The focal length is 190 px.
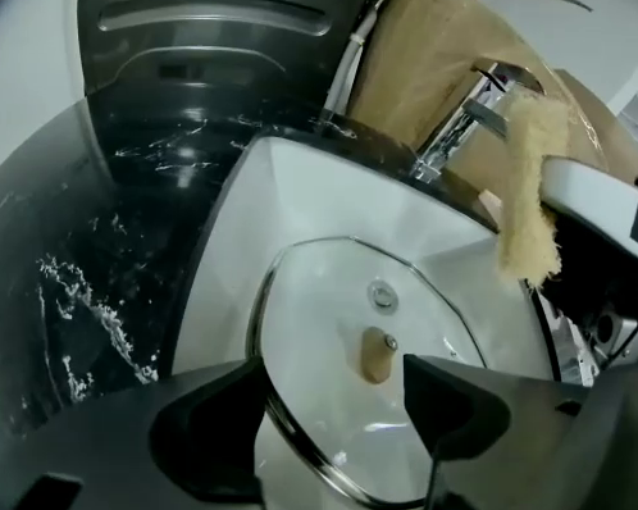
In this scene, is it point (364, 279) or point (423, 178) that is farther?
point (364, 279)

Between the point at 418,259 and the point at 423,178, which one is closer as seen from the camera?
the point at 423,178

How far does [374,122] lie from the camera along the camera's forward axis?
0.29 m

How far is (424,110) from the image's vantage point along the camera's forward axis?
8.95 inches

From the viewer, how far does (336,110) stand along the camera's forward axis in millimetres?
359

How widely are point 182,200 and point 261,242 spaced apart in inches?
3.79

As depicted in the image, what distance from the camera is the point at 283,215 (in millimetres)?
239

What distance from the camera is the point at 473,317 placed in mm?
280

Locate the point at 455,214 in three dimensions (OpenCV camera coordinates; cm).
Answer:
(20.4, -6.4, 25.0)

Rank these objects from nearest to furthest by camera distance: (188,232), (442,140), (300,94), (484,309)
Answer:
(188,232) < (442,140) < (484,309) < (300,94)

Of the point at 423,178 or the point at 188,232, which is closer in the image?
the point at 188,232

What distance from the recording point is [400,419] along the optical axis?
0.17m

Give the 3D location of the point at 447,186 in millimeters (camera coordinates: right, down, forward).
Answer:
(190, -105, 246)

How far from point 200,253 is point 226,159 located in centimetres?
6.9

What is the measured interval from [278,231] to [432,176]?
227 millimetres

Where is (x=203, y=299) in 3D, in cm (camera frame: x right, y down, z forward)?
(-6.3, 2.3, 9.6)

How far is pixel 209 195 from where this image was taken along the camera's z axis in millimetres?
97

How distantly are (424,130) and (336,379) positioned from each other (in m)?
0.37

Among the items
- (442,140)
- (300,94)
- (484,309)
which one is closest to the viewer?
(442,140)

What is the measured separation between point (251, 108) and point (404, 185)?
19.5 cm

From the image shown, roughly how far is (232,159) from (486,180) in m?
0.43

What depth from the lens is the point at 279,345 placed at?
166 millimetres

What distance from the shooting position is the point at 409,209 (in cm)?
24.9
